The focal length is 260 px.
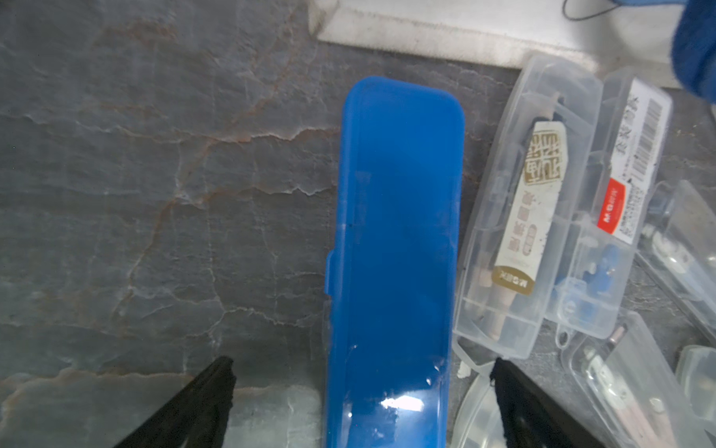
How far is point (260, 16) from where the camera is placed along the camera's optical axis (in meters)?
0.100

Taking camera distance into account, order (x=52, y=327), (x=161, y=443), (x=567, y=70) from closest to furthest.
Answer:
(x=161, y=443), (x=52, y=327), (x=567, y=70)

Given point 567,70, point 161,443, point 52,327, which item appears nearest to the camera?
point 161,443

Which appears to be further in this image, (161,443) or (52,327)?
(52,327)

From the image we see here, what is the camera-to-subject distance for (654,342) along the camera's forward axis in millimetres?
155

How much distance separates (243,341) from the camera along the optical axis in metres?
0.104

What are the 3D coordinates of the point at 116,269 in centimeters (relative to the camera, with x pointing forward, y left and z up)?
(9.4, 8.4, -1.5)

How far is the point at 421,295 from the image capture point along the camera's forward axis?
0.098 meters

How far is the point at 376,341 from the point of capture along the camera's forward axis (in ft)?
0.309

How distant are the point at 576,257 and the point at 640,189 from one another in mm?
51

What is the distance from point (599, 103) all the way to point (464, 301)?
10.8 centimetres

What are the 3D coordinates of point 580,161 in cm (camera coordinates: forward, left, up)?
(11.9, -10.2, 2.7)

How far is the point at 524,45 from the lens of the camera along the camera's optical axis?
0.397 feet

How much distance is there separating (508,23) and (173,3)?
133mm

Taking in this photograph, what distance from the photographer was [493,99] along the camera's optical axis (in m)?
0.123

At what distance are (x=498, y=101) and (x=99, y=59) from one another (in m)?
0.157

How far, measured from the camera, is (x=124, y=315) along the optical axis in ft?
0.310

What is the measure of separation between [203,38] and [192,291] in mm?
86

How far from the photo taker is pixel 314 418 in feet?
0.363

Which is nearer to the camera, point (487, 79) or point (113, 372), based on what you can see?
point (113, 372)

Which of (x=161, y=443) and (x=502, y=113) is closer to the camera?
(x=161, y=443)

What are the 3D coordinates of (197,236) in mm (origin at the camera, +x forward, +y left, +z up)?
(99, 59, -4)
